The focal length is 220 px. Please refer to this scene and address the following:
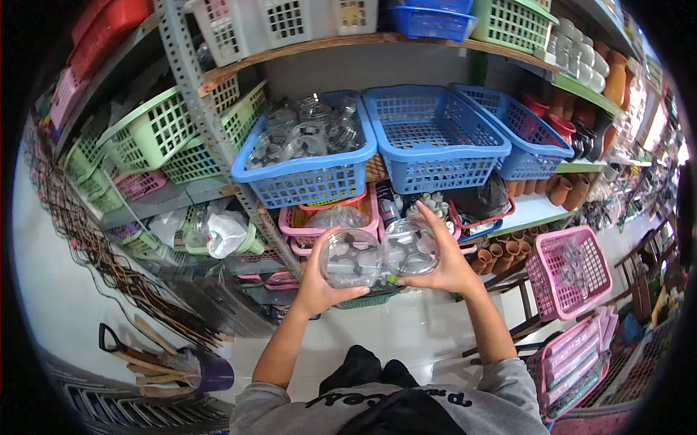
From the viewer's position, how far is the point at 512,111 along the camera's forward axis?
2.061 feet

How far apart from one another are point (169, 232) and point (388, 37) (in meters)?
0.819

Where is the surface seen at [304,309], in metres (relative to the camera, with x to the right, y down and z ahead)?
(-0.072, 0.139, 0.304)

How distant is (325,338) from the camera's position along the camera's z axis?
4.066ft

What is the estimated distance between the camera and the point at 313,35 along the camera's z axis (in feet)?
0.922

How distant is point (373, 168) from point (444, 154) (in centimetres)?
22.7

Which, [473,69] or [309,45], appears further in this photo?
[473,69]

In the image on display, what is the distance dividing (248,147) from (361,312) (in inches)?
47.35

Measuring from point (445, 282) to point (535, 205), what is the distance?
1080 mm

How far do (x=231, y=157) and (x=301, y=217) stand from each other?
0.366 meters

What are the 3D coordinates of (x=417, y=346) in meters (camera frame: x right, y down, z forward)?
(0.396, 0.807, 1.160)

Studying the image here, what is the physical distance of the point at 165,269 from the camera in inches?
30.81

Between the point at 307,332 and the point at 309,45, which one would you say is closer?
the point at 309,45

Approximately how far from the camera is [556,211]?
87.9cm

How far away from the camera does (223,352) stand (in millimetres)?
1138

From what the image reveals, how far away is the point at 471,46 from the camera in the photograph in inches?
11.70

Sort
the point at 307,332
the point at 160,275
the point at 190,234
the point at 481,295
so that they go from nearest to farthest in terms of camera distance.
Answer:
the point at 481,295 < the point at 190,234 < the point at 160,275 < the point at 307,332

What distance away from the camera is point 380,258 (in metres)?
0.319

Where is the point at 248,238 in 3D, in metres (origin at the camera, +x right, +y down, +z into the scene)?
(-0.308, 0.069, 0.601)

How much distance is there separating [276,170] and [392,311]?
1.214 meters

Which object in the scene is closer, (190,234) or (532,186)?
(190,234)

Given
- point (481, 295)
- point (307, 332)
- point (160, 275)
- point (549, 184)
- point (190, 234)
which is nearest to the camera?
point (481, 295)

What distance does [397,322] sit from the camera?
1.272 m
